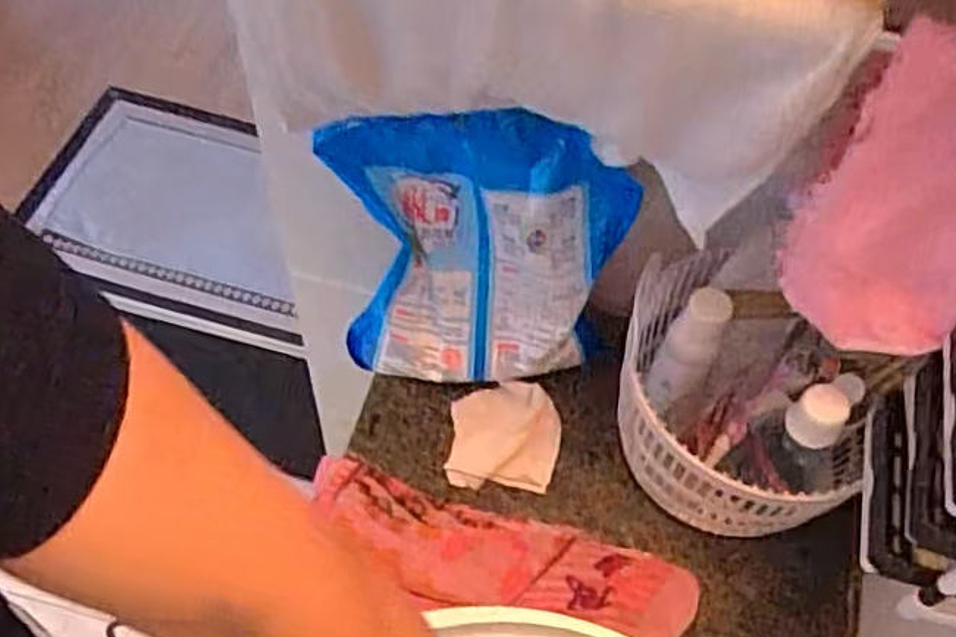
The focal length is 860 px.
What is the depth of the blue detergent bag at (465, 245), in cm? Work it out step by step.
Endpoints: (345, 187), (643, 187)
Physical span ≈ 23.3 cm
Span in the image = 643 − 345 = 298 px
Distance = focal length × physical span ÷ span in the image = 860 × 23.3 ÷ 298 = 67.2 cm
